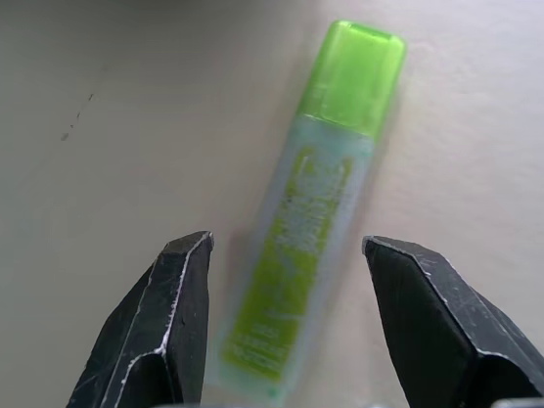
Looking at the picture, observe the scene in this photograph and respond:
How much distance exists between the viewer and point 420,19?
0.414 ft

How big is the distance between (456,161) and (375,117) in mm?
30

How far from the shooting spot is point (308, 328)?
0.108 m

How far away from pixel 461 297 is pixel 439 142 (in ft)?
0.223

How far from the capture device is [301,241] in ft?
0.360

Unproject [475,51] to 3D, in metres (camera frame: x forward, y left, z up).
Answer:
(0.126, -0.066, 0.049)

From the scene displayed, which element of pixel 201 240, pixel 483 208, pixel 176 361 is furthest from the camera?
pixel 483 208

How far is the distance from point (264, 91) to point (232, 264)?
0.183 ft

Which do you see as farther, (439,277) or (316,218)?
(316,218)

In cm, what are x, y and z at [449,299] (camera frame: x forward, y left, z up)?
(6.7, -3.1, -1.7)

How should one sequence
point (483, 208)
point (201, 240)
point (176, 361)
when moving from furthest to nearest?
1. point (483, 208)
2. point (201, 240)
3. point (176, 361)

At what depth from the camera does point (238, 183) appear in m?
0.118

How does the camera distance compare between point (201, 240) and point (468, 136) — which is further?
point (468, 136)

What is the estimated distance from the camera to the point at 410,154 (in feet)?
0.395

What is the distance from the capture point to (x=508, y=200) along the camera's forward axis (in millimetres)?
119

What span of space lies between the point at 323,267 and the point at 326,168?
0.093 feet

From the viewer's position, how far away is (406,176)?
0.119 m

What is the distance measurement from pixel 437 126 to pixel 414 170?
17mm

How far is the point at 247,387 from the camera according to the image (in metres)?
0.104

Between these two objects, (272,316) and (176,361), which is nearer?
(176,361)

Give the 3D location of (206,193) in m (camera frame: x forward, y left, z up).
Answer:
(0.118, 0.020, 0.003)

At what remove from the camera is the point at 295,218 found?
0.111 meters

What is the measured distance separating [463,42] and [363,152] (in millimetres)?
53
